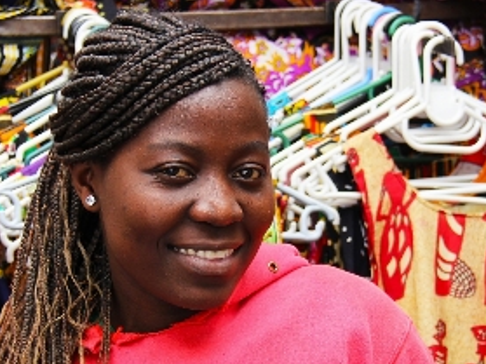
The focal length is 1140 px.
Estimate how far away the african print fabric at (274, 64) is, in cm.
207.8
